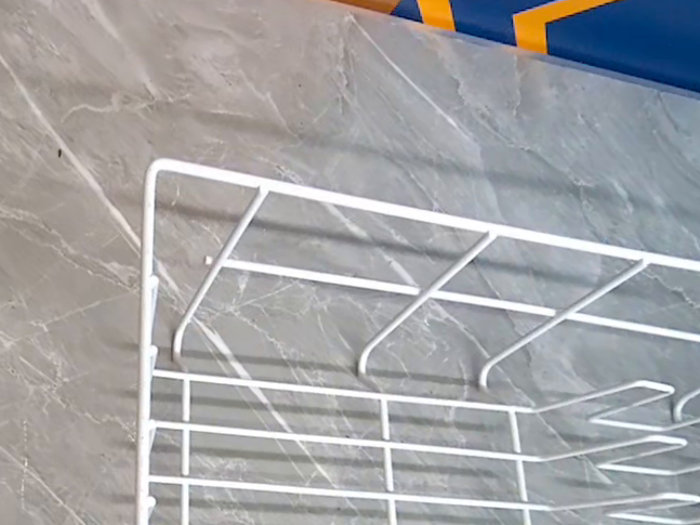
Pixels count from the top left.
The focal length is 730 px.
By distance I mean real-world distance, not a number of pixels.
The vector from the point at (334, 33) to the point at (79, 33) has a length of 0.178 metres.
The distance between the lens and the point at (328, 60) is 0.521 metres.
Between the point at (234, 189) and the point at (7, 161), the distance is 0.134 metres.
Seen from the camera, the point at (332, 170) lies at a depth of 0.486 metres.
